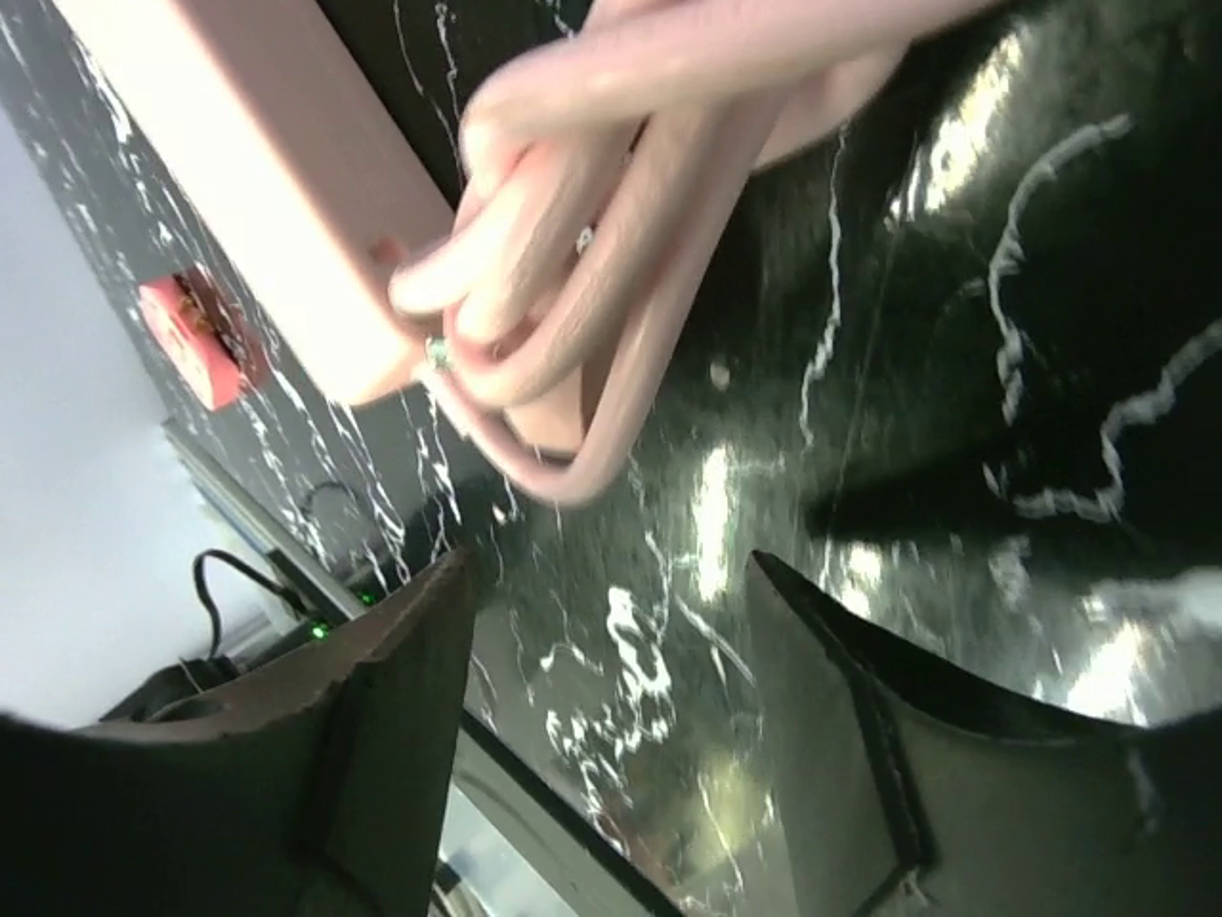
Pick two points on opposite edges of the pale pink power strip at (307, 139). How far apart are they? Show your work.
Physical size ≈ 4.5 cm
Edge pixels: (201, 213), (374, 94)
Size in the image = √((374 - 201)² + (213 - 94)²) = 210 px
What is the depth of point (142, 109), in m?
0.152
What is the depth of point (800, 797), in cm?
10.3
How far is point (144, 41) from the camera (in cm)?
14.3
